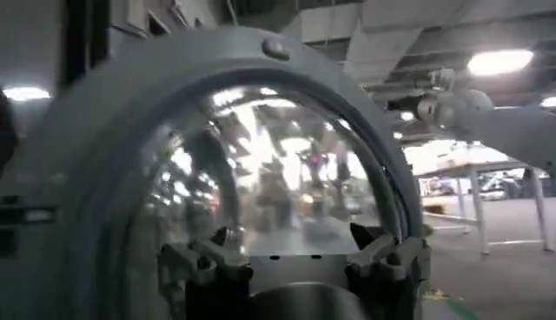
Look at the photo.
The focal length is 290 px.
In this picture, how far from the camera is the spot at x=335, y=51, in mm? Estimated at 6224 mm.
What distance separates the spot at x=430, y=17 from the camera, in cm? The camera is 461.2 cm from the spot at x=430, y=17.
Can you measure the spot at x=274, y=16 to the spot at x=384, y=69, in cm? About 283.1 cm, straight-line.
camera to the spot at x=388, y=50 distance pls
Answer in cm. Estimated at 561.1 cm.
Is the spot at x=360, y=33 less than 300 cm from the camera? no
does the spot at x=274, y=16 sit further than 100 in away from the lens yes
